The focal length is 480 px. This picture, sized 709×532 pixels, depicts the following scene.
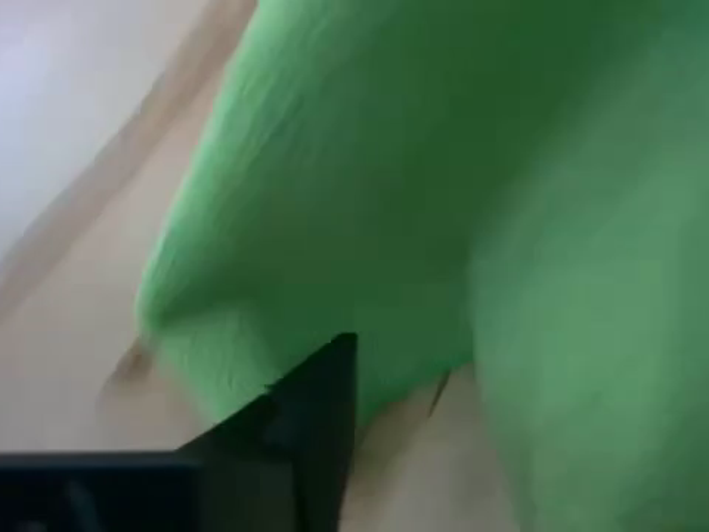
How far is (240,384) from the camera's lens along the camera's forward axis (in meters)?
0.128

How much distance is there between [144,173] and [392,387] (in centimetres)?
10.3

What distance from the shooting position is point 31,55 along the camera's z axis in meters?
0.159

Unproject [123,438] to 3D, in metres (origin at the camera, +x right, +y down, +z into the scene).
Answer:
(-0.063, 0.047, 0.134)

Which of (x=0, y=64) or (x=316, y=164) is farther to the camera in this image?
(x=0, y=64)

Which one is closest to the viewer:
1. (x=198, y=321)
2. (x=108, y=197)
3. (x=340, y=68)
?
(x=340, y=68)

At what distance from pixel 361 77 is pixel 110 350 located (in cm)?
10.5

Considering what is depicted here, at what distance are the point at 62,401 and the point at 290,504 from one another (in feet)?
0.351

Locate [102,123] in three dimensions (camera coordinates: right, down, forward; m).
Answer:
(-0.080, -0.046, 0.157)

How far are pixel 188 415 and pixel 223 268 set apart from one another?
55 millimetres

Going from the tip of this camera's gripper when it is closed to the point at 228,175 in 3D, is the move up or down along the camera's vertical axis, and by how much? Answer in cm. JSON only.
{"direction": "up", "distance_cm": 3.8}

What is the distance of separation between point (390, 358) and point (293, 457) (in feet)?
0.275

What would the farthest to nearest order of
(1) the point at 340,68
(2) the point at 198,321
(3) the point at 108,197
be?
(3) the point at 108,197 > (2) the point at 198,321 > (1) the point at 340,68

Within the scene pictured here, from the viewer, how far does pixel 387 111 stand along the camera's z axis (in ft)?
0.313

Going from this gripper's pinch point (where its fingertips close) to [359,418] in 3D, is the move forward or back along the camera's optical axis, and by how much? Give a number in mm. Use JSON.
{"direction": "forward", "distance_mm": 36}

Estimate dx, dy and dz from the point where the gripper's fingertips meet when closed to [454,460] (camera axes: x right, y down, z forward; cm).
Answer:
(1.5, 4.1, 3.9)

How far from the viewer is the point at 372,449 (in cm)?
14.4

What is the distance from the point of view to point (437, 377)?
0.501 feet

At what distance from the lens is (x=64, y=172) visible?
5.94 inches

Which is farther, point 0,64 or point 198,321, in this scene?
point 0,64

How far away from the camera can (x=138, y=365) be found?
140 millimetres

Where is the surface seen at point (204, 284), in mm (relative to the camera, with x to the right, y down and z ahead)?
(-34, 4, 110)

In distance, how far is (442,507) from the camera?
0.143m

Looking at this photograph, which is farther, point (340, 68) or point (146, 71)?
point (146, 71)

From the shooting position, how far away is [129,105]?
16.1cm

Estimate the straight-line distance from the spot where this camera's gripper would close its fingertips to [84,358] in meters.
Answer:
0.097

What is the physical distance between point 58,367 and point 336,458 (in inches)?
3.81
